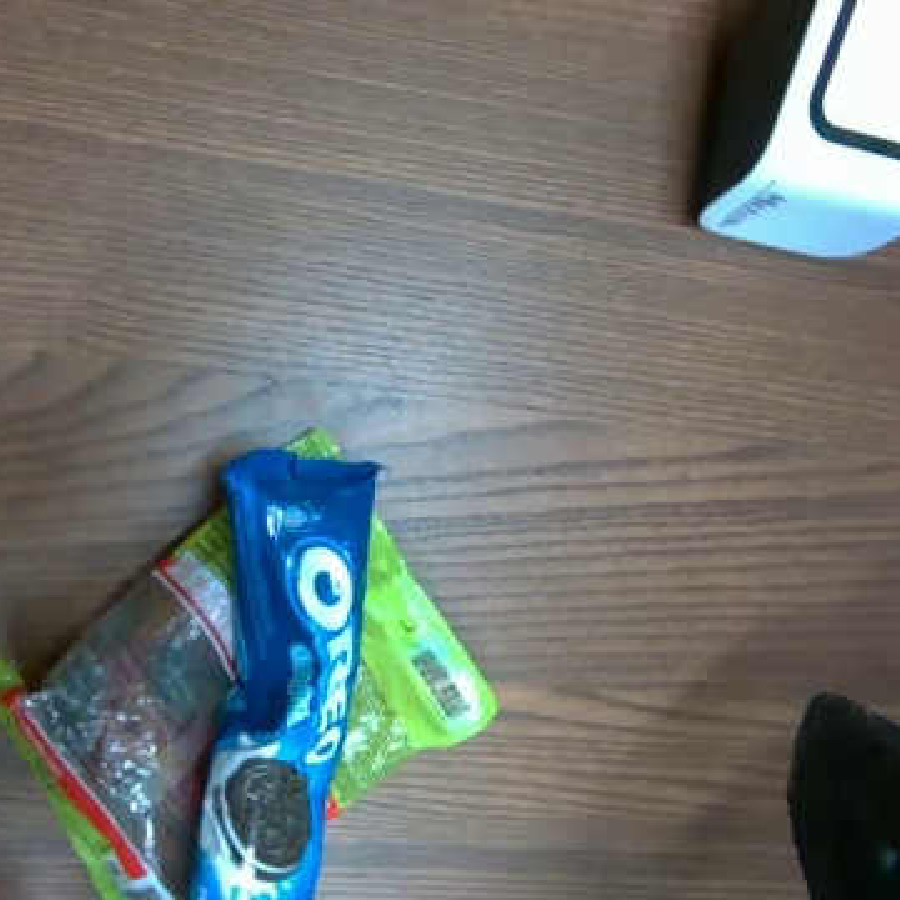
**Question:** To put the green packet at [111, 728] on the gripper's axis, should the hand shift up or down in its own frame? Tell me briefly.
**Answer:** It's down in the gripper's frame.

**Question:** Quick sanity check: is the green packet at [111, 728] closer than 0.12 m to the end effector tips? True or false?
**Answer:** false

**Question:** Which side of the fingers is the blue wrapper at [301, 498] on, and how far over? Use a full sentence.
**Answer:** To line the gripper up with the blue wrapper at [301, 498], it needs to move 0.018 m left.

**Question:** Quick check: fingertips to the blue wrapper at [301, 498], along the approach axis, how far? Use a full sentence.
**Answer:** The forward offset of the blue wrapper at [301, 498] from the gripper's fingertips along the tool axis is 0.181 m.

